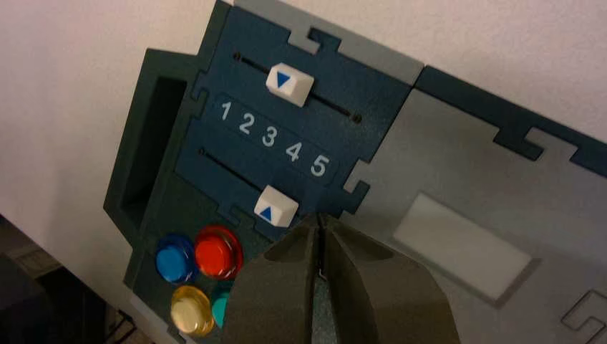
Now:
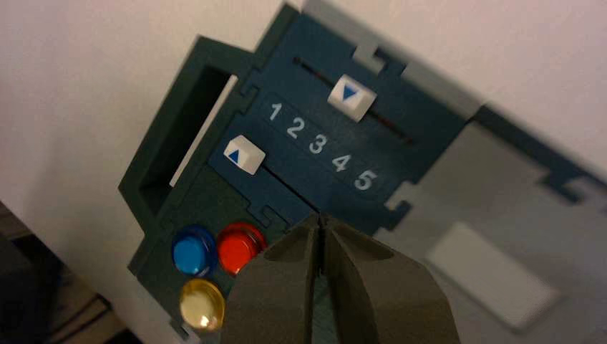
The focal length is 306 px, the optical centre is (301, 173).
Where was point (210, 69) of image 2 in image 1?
[164, 80]
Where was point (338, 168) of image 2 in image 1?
[293, 158]
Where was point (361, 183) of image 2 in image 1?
[317, 169]
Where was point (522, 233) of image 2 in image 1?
[485, 198]
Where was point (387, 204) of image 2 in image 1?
[346, 187]
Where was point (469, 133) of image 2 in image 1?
[415, 99]
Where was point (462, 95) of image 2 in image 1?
[400, 61]
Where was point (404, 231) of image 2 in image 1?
[365, 211]
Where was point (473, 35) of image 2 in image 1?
out of view
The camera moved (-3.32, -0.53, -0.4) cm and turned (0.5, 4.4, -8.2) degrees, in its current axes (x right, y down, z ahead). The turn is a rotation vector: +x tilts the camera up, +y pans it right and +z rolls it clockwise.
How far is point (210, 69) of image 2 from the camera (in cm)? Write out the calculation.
Same point in image 1: (164, 80)
Lens distortion: small
Without the rotation = (164, 80) rotated by (-0.5, -4.4, 8.2) degrees = (151, 59)
Disparity in x = 151 − 210 = -59 px
Pixels from centre = 151 − 301 = -150 px
Depth = (focal length × move right − pixels from centre × move ahead) / disparity = (306 × (-3.32) − (-150) × (-0.4)) / (-59) = (-1015.92 − 60) / (-59) = -1075.92 / (-59) = 18.2 cm
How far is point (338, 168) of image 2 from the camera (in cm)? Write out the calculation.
Same point in image 1: (293, 158)
Lens distortion: small
Without the rotation = (293, 158) rotated by (-0.5, -4.4, 8.2) degrees = (272, 158)
Disparity in x = 272 − 338 = -66 px
Pixels from centre = 272 − 301 = -29 px
Depth = (focal length × move right − pixels from centre × move ahead) / disparity = (306 × (-3.32) − (-29) × (-0.4)) / (-66) = (-1015.92 − 11.6) / (-66) = -1027.52 / (-66) = 15.6 cm
